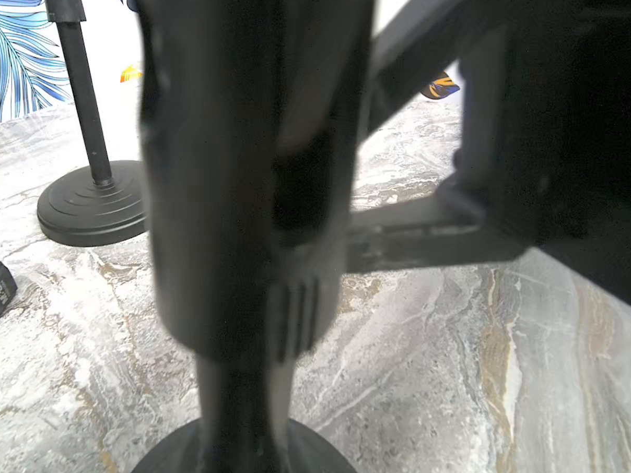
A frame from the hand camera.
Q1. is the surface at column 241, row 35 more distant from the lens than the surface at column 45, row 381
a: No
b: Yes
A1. a

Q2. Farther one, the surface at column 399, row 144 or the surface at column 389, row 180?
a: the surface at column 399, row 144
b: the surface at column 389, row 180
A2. a

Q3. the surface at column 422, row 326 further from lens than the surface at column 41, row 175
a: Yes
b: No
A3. b

